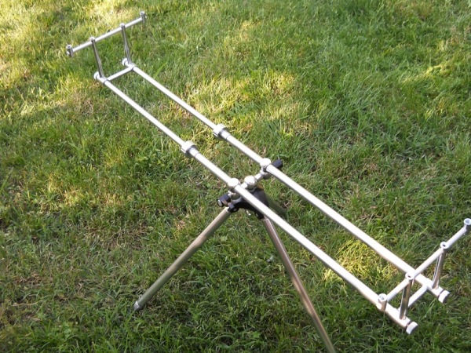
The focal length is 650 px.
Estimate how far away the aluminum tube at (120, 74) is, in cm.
217.3
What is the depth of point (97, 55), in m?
2.094
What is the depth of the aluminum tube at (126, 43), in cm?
214.6
